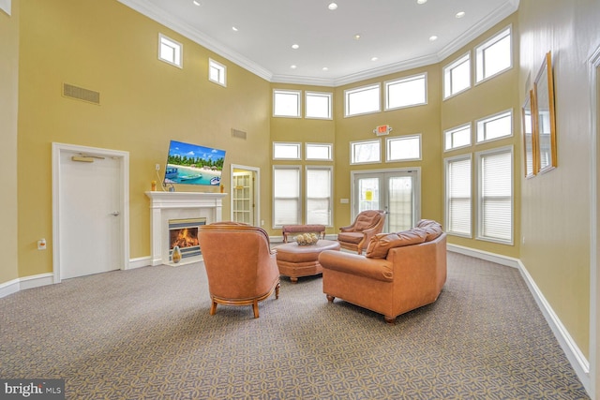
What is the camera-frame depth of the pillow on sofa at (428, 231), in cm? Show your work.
Opposite edges: (420, 220), (436, 238)
Actual size across the view ≈ 30.7 cm
Apparent size = √((436 − 420)² + (238 − 220)²) = 24 px
Focal length ≈ 280 px
Depth = focal length × actual size / apparent size = 280 × 30.7 / 24 = 358.2 cm
